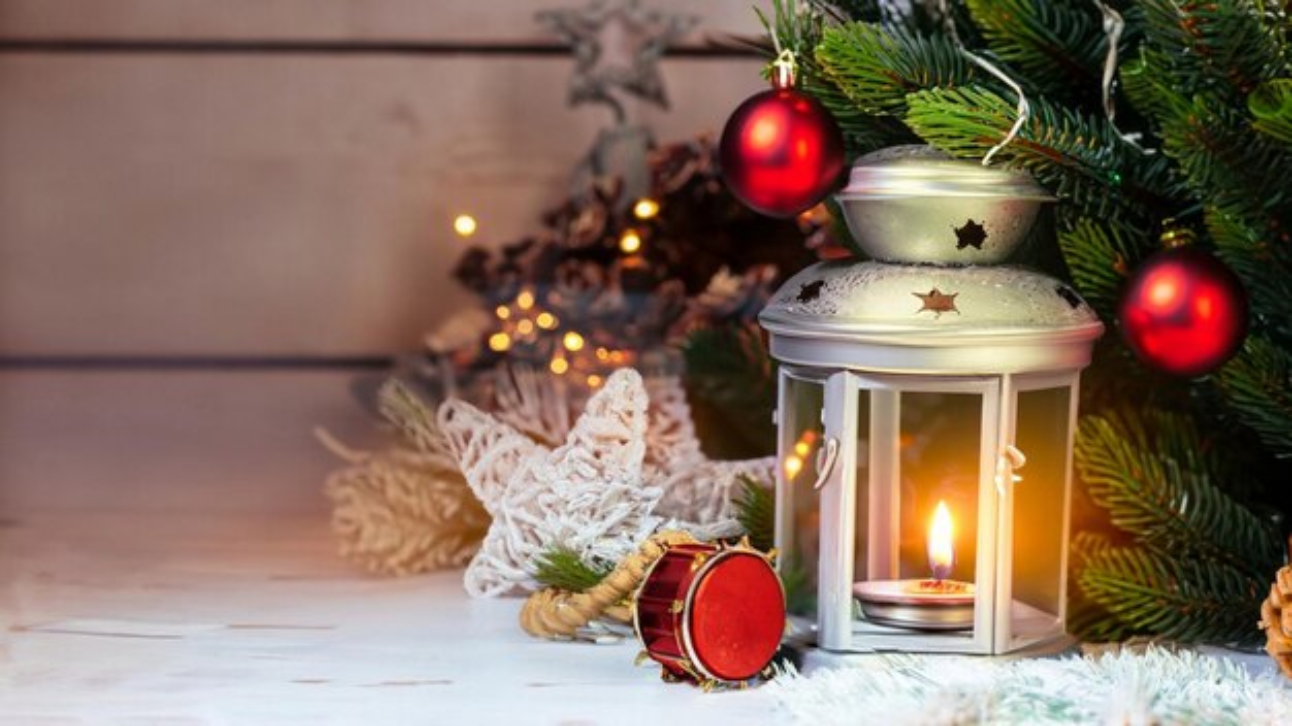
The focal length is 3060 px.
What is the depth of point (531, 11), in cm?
186.1
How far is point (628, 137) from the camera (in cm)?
175.7
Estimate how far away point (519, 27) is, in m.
1.86
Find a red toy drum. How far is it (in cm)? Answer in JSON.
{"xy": [711, 613], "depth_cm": 125.9}
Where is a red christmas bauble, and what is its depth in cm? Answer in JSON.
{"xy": [1183, 312], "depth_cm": 124.0}
